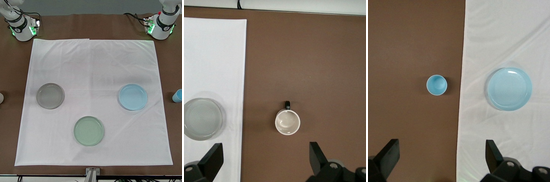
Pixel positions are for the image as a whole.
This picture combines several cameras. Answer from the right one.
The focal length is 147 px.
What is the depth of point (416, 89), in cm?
63.5
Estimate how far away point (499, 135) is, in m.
0.658
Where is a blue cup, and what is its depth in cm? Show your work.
Pixel: (437, 84)
Edge pixels: (426, 85), (447, 85)
Size in the image = 447 − 426 = 21 px
Physical size ≈ 8.5 cm
Depth = focal length × physical size ÷ size in the image = 147 × 8.5 ÷ 21 = 59.5 cm
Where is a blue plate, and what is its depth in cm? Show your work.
Pixel: (509, 88)
Edge pixels: (485, 89), (532, 89)
Size in the image = 532 − 485 = 47 px
Physical size ≈ 19.7 cm
Depth = focal length × physical size ÷ size in the image = 147 × 19.7 ÷ 47 = 61.6 cm
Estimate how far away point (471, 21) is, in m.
0.593
